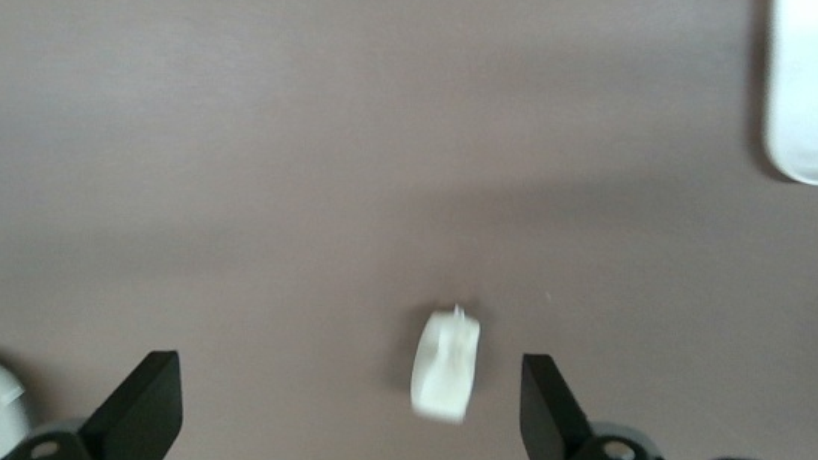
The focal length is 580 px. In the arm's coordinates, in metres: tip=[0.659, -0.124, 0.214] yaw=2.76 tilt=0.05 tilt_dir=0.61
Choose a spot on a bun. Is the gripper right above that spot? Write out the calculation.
Bun: at (444, 366)
Where the gripper would land: (380, 220)
Offset right in the image ≈ 0.041 m
Offset up in the image ≈ -0.090 m
Image right, in the arm's axes = (cos(yaw), sin(yaw)) = (cos(2.76), sin(2.76)) = (-0.928, 0.372)
Image up, in the arm's axes = (-sin(yaw), cos(yaw)) = (-0.372, -0.928)
Move = offset right × image right + offset up × image up = 0.041 × (-0.928, 0.372) + (-0.090) × (-0.372, -0.928) = (-0.005, 0.099) m
Target = tip + move = (0.659, -0.124) + (-0.005, 0.099) = (0.654, -0.025) m
Distance to move = √((-0.005)² + 0.099²) = 0.099 m
Lined up (within 0.02 m)? 0.099 ≥ 0.02, so no
